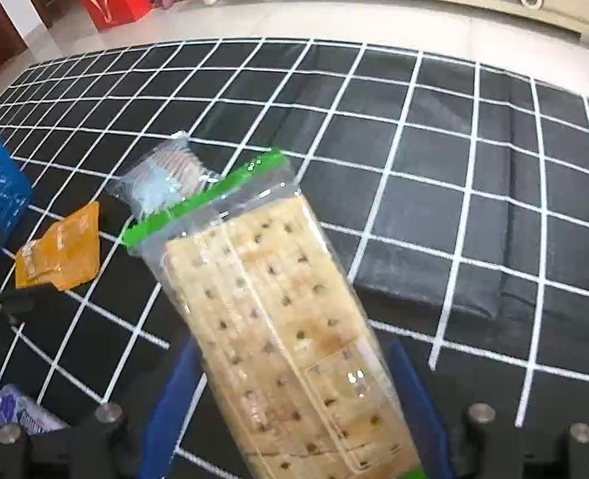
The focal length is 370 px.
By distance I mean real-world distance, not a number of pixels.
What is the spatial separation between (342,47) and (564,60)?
1.131m

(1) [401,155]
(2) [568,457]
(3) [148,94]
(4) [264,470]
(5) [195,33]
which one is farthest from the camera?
(5) [195,33]

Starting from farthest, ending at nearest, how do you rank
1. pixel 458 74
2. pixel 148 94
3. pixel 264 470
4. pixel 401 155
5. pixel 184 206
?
1. pixel 148 94
2. pixel 458 74
3. pixel 401 155
4. pixel 184 206
5. pixel 264 470

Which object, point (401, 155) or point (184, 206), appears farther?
point (401, 155)

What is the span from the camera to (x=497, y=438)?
62mm

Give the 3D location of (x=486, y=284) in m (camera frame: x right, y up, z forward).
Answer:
(0.101, -0.024, 0.174)

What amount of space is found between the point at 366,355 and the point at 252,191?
70 millimetres

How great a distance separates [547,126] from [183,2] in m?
1.915

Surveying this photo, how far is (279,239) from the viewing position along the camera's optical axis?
0.413 feet

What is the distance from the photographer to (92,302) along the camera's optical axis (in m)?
0.211

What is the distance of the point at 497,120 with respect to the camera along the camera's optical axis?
0.754 ft

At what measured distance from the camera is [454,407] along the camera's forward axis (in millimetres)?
76

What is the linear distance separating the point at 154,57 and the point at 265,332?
1.250ft

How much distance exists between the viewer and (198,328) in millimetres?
115

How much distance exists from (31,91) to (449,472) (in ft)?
2.071

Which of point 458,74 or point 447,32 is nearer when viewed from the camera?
point 458,74

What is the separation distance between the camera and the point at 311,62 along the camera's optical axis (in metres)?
0.298

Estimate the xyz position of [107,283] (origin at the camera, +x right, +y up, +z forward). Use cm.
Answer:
(-12.1, -2.8, 21.6)

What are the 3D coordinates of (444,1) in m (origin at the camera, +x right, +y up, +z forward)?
(0.588, 0.937, 1.143)

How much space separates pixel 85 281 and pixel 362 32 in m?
1.188

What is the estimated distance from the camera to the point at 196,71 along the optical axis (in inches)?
12.83

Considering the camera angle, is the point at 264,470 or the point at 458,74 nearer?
the point at 264,470

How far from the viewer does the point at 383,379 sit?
0.107m
